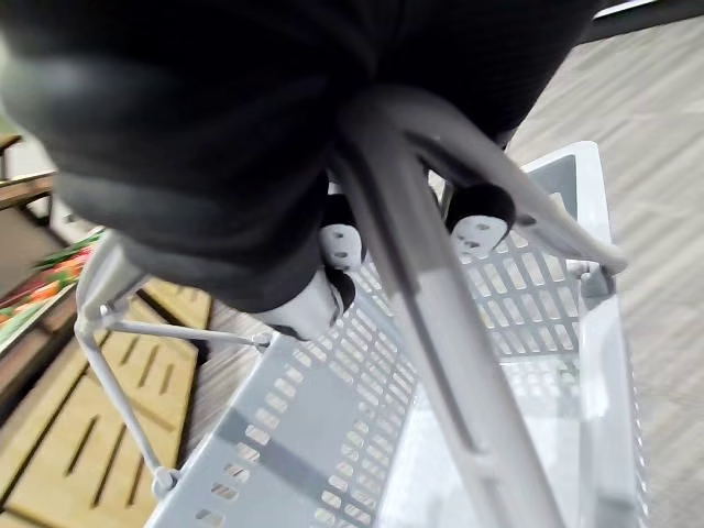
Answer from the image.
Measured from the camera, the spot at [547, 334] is 11.9 in away.
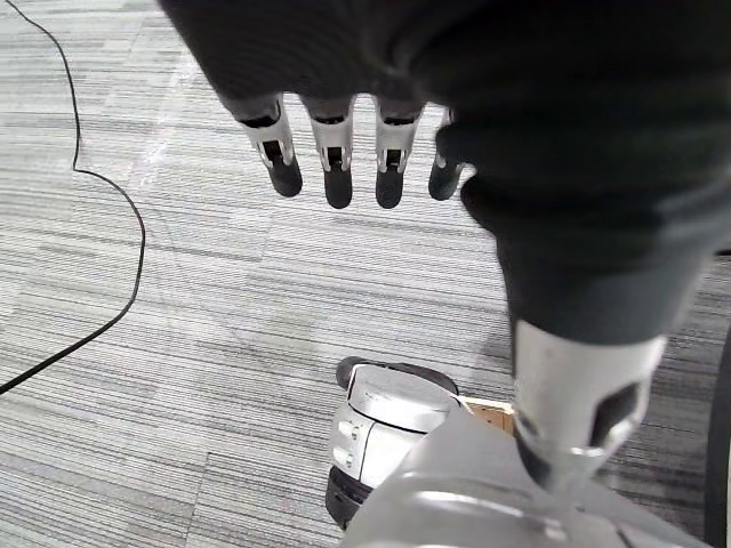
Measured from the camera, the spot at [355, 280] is 22.5 in away.
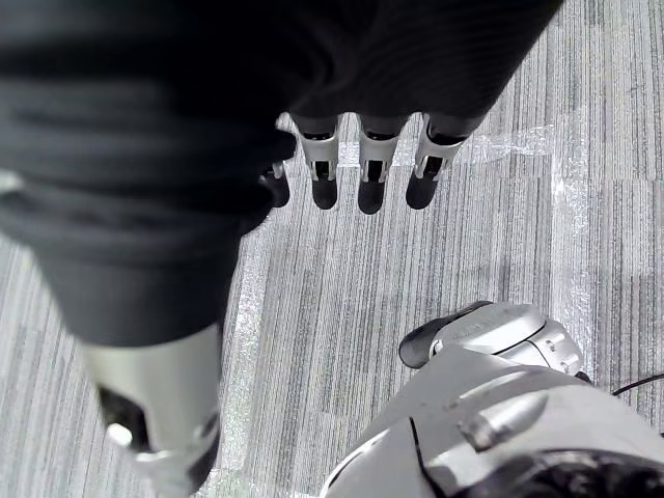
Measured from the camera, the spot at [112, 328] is 2.4 in away.
